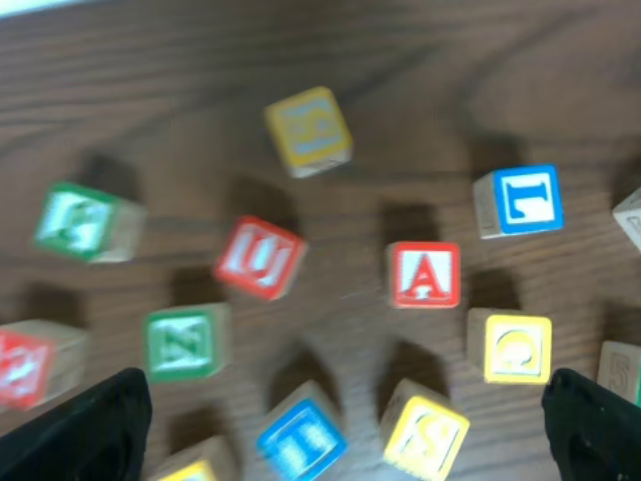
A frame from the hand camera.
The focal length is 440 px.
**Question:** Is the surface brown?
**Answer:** Yes, it's brown.

**Question:** From this vantage point, how far off is the block at [425, 274]? (Unit: millimeters) A rough figure will do.
**Answer:** 193mm.

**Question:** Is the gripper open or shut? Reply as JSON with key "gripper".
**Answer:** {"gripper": "open"}

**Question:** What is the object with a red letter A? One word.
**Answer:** Block

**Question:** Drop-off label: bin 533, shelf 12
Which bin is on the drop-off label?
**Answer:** The label says bin 533.

